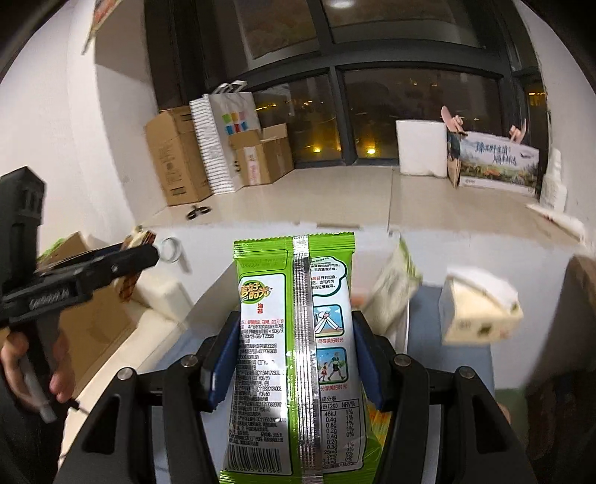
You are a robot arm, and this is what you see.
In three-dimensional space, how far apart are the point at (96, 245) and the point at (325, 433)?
62.0 inches.
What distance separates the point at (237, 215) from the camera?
22.9 inches.
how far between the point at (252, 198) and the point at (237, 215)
5.0 inches.
